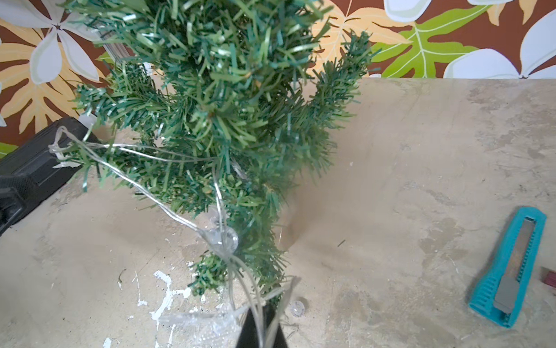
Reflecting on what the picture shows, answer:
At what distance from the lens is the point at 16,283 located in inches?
14.29

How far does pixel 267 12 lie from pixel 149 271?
0.365 meters

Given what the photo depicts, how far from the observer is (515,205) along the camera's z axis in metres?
0.312

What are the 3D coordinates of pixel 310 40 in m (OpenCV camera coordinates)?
(0.014, -0.057, 0.112)

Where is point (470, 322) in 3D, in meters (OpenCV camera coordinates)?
(0.194, 0.141, 0.248)

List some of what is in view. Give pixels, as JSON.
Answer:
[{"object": "string lights", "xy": [220, 238]}]

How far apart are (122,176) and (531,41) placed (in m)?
0.603

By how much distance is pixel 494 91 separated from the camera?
432mm

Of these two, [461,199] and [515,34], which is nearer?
[461,199]

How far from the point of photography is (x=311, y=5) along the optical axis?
3.86 inches

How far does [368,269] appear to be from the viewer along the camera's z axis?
0.292 meters

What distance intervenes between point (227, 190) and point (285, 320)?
0.718ft

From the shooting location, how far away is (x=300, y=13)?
0.102 m

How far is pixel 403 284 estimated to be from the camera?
0.277m

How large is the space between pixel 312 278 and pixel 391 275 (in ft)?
0.304

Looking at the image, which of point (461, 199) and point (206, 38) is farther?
point (461, 199)

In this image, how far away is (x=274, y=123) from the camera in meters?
0.126

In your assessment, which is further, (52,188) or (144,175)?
(52,188)
